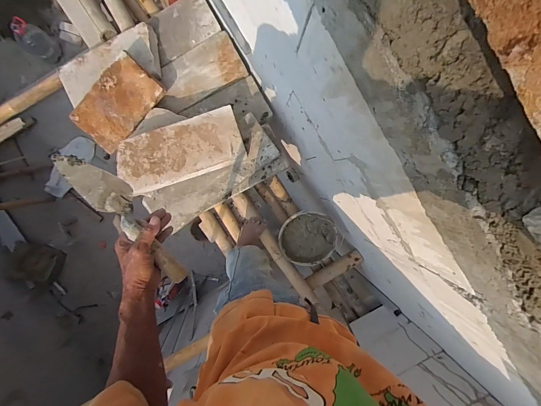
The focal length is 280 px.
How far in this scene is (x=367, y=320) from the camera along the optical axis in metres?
1.391

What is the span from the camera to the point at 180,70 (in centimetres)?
126.1

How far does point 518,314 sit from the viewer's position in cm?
46.1

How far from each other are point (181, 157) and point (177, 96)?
0.363 meters

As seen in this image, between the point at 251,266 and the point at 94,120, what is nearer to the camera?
the point at 251,266

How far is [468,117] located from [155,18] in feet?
4.854

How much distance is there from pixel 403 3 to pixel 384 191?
415 mm

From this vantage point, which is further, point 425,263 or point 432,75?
point 425,263

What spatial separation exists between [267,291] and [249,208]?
0.826 meters

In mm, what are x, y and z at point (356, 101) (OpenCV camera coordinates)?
(159, -189, 545)

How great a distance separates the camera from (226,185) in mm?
1194

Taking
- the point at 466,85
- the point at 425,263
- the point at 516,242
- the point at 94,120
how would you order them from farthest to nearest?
the point at 94,120
the point at 425,263
the point at 516,242
the point at 466,85

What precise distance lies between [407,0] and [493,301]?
1.627 ft

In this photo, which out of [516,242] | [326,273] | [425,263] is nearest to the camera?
[516,242]

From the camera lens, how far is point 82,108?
3.829 ft

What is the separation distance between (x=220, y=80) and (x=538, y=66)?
119.1 centimetres

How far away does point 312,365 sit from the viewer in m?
0.321

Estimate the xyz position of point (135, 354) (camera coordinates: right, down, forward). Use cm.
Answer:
(-20.6, 23.0, 41.7)

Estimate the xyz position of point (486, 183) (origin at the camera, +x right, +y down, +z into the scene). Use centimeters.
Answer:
(28.2, -2.5, 38.4)

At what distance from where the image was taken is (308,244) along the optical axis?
1364 millimetres

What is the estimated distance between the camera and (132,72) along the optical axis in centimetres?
112.8

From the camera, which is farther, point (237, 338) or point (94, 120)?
point (94, 120)

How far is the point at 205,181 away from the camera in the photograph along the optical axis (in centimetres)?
120.7
